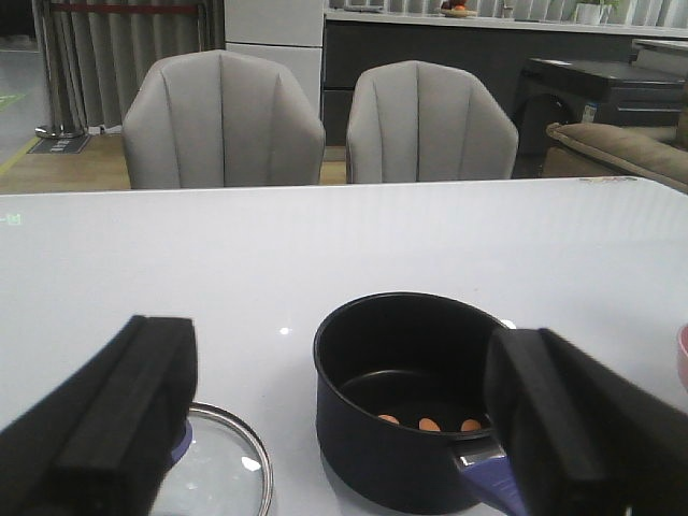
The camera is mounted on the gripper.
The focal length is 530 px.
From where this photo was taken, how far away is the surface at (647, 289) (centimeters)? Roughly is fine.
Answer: about 69 cm
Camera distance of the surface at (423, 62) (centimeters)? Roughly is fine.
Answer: about 144 cm
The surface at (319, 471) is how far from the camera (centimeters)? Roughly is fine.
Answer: about 40 cm
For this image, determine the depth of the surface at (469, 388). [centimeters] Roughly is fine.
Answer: about 46 cm
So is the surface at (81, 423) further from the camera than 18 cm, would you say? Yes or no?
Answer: no
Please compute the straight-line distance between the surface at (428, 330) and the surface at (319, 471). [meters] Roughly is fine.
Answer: about 0.15 m
